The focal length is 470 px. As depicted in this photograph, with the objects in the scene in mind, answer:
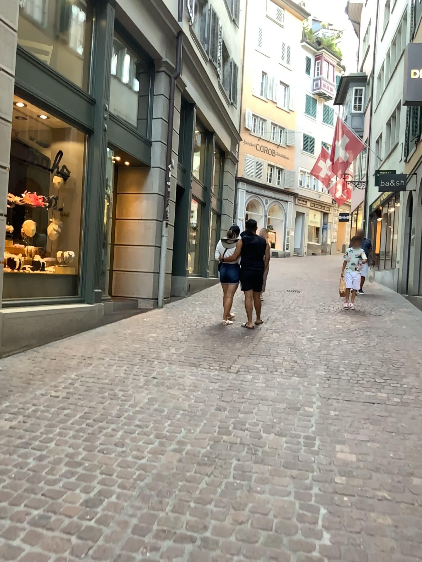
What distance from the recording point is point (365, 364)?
194 inches

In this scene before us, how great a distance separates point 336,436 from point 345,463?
361 mm

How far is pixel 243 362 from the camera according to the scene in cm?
485

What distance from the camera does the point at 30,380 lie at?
13.2 feet

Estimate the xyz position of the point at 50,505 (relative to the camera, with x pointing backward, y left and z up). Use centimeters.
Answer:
(-224, 76, -110)

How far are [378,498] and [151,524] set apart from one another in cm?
116

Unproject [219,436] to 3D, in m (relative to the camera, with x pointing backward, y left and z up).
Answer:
(-3.08, -0.06, -1.07)

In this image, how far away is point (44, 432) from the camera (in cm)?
302

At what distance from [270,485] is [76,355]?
2854 millimetres

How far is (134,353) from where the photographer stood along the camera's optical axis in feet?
16.2

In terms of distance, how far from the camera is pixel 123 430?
10.2 ft

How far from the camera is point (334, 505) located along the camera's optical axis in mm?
2328

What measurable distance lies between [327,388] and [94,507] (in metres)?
2.45

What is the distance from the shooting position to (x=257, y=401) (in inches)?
147

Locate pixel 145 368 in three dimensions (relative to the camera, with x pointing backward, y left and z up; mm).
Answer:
(-4453, 619, -895)

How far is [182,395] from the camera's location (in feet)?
12.5
